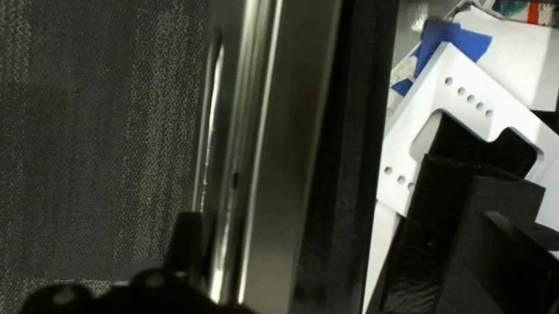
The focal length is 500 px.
[request] Depth-wise, how much farther is the spot at (116, 231) than the spot at (182, 284)? Tell me briefly.
[reply] Just about 31.3 in.
[request] Distance between the spot at (32, 69) and the spot at (179, 118) please
Tell me briefly.
[reply] Looks like 10.0 in.
[request] Estimate the distance from the camera to the spot at (32, 69). Tell me briefly.
[reply] The depth is 31.5 in.
[request] Along the viewing direction, how far away is the spot at (122, 240)? Tell me briefly.
[reply] Close to 36.0 in.
[request] Tell me how far into the scene the spot at (83, 95) sits, measured from the camera. Tell me briefly.
[reply] 32.8 in or so.
[request] Tell me the distance from the viewpoint to the spot at (179, 118). Tell me briefly.
[reply] Estimated at 35.2 in.
[request] Give me the depth of the spot at (180, 137). Tell me briefly.
[reply] The depth is 35.6 in.
[request] what's the real distance the spot at (180, 137) to the spot at (122, 240)
Tell me briefly.
[reply] roughly 8.6 in
